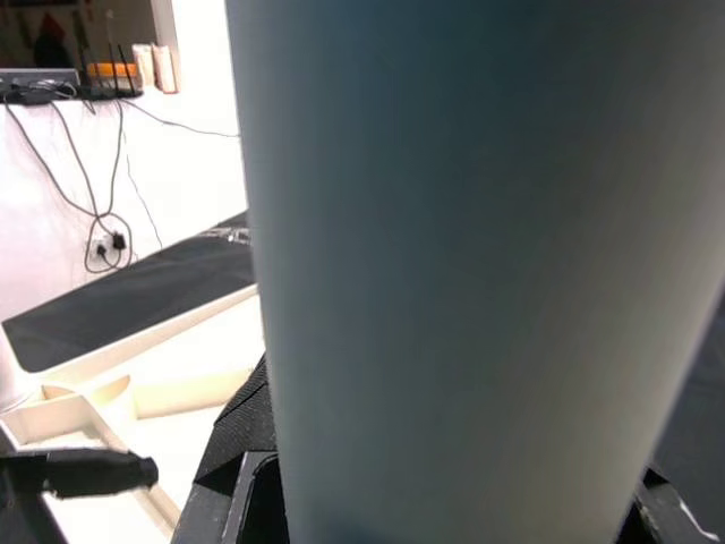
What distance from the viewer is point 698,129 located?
1.54 inches

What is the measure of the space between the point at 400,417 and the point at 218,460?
31 mm

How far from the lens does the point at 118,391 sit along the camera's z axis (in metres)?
0.368

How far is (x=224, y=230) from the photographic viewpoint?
780 mm

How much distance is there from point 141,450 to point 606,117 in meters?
0.370

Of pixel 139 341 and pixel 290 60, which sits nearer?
pixel 290 60

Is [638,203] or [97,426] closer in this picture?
[638,203]

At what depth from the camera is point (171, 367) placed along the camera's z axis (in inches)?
15.92

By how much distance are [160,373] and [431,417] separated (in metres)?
0.399

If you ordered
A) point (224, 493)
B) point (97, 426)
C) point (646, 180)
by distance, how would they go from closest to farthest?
1. point (646, 180)
2. point (224, 493)
3. point (97, 426)

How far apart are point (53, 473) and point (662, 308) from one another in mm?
265

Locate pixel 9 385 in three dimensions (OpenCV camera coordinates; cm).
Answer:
(-26.7, 8.8, 34.2)

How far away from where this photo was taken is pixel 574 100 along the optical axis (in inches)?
1.45

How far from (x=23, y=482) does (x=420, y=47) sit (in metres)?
0.271

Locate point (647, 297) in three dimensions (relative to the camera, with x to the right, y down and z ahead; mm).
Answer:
(28, 3, 45)

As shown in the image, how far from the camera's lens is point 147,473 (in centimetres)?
24.4

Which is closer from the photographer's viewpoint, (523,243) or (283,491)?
(523,243)

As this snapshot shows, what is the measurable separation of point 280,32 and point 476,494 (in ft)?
0.179

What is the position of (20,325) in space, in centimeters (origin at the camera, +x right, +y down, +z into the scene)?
(-37.8, 6.3, 49.9)

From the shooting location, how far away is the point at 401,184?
4.1cm

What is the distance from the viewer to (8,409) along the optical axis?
33.4 centimetres

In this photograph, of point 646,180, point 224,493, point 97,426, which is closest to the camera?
point 646,180

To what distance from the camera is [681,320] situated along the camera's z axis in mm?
48
